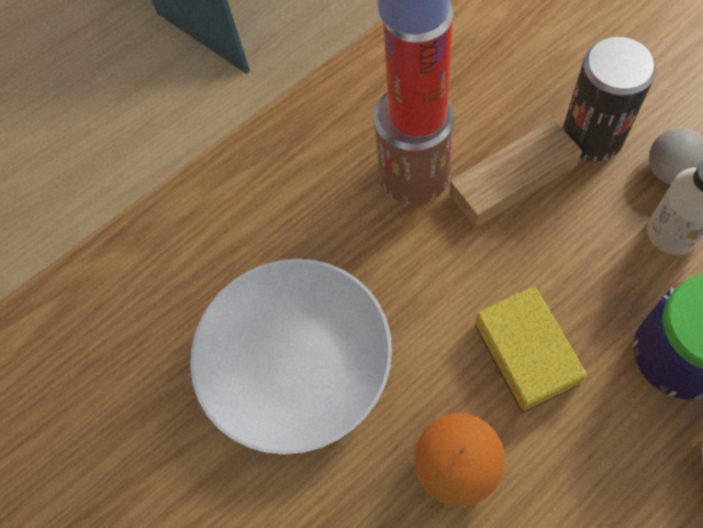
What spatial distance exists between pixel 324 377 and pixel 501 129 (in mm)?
327

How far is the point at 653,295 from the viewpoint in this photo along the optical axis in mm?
697

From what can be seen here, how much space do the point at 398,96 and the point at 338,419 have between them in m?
0.285

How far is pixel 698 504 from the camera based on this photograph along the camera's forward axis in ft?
2.030

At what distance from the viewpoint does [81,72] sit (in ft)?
6.691

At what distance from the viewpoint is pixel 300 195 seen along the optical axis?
773mm

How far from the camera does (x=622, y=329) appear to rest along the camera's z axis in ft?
2.251

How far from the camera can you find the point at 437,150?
2.202ft

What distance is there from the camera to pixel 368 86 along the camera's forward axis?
823 mm

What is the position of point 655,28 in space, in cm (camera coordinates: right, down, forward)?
(34.7, -26.9, 82.4)

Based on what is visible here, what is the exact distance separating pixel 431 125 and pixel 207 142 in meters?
1.359

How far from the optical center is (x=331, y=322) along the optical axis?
709mm

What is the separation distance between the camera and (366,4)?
2.059 meters

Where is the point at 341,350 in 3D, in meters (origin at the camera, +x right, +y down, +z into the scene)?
(-0.010, 0.081, 0.697)

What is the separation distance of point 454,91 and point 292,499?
459 millimetres

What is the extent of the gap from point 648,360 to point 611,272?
10.6 cm

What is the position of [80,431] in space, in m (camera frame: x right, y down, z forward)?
(-0.248, 0.154, 0.691)

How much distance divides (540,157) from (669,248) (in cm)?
15.3
